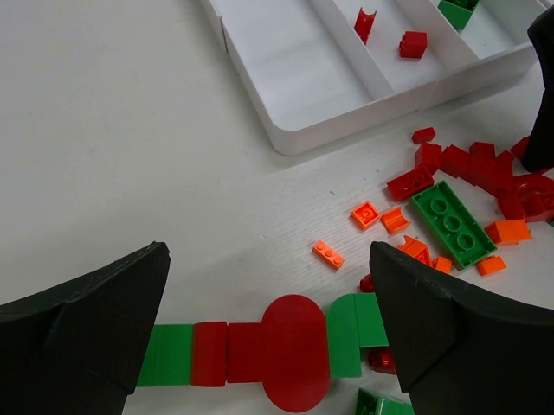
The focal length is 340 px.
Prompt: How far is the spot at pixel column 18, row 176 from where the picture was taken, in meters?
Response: Approximately 0.281 meters

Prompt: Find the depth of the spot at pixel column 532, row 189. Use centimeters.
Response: Approximately 26.3 centimeters

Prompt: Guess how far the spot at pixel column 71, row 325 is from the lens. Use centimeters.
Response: Approximately 8.3 centimeters

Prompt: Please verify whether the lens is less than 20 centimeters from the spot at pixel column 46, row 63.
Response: No

